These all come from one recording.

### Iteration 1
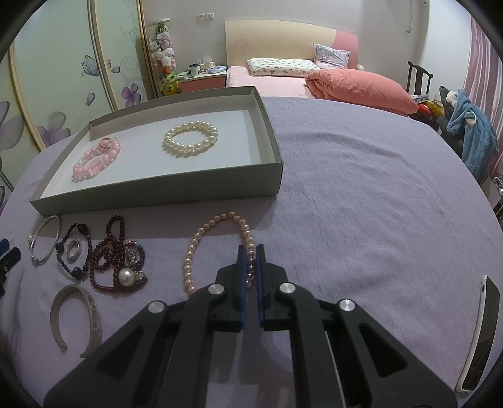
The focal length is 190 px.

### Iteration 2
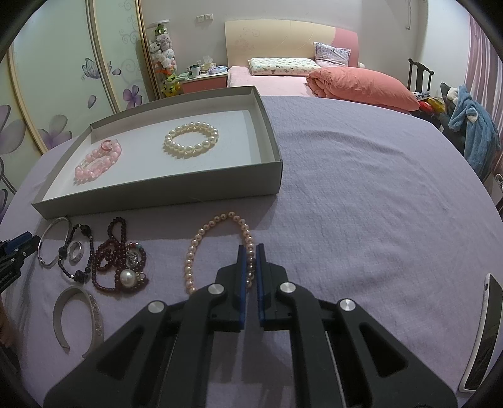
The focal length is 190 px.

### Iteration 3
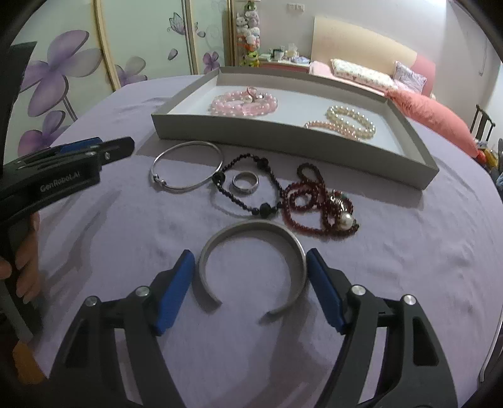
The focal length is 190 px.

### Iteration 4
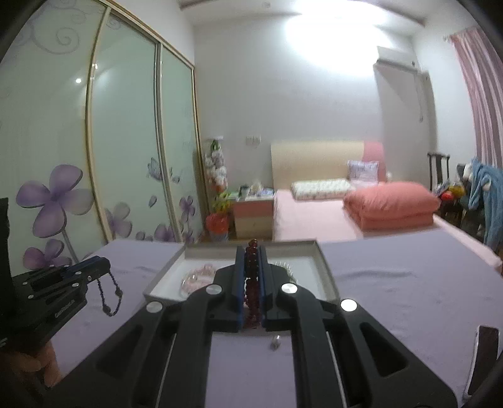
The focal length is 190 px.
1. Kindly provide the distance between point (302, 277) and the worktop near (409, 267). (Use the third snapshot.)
approx 3.8 inches
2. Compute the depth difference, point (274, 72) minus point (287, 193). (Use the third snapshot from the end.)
Point (274, 72) is 47.6 inches farther back.
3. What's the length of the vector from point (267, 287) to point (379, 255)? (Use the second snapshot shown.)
Best guess: 4.0 inches.
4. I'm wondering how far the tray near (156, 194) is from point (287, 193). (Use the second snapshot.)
Around 4.3 inches, point to point.
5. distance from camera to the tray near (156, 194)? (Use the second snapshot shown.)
That's 5.7 inches.
